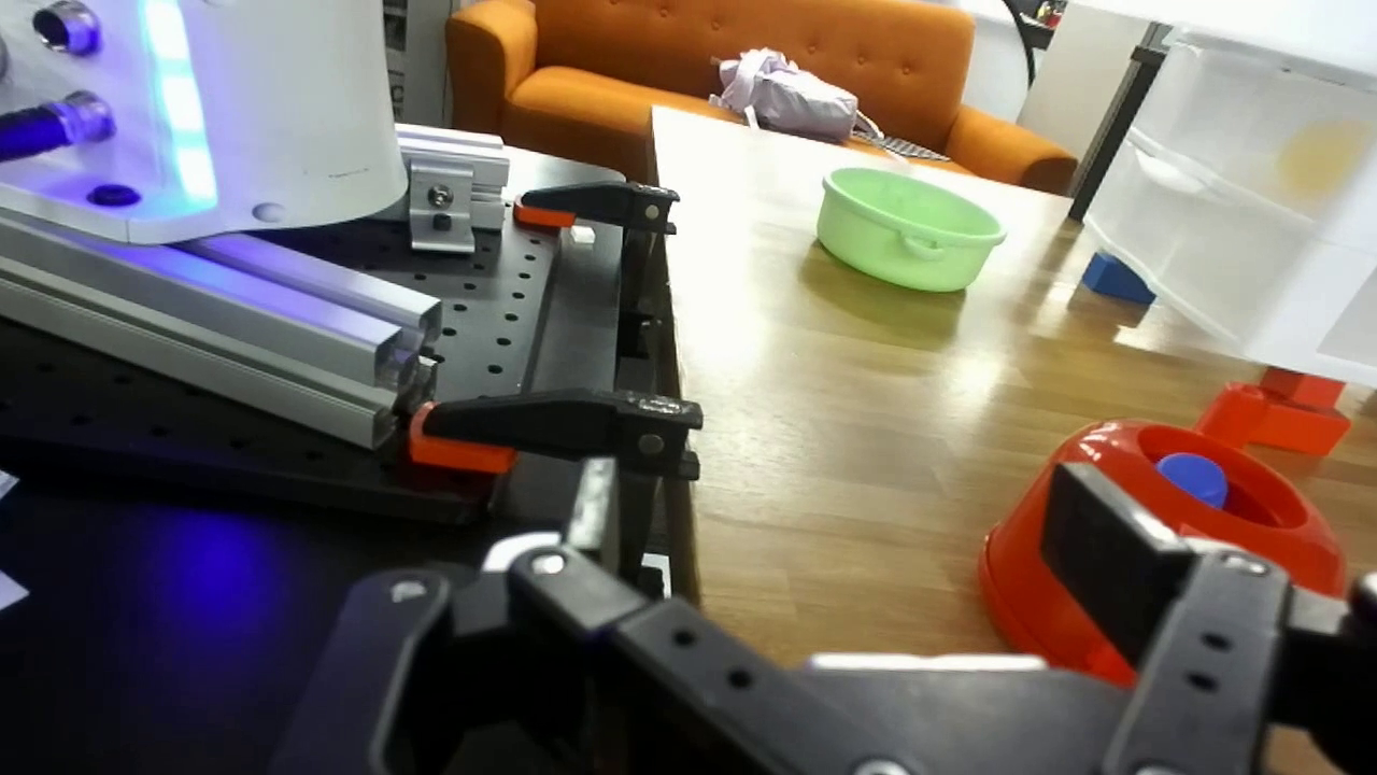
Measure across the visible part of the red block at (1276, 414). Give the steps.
Actual size ≈ 3.5 cm
Edges: (1267, 445), (1282, 395)
Size in the image = sqrt((1282 - 1267)^2 + (445 - 395)^2) = 52 px
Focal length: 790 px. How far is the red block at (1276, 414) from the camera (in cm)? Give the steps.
Distance = focal length * actual size / size in the image = 790 * 3.5 / 52 = 53.2 cm
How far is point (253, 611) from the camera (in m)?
0.237
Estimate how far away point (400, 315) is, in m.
0.285
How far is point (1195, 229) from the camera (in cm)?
56.3
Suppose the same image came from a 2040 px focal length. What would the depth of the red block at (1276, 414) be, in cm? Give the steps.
Distance = focal length * actual size / size in the image = 2040 * 3.5 / 52 = 137.3 cm
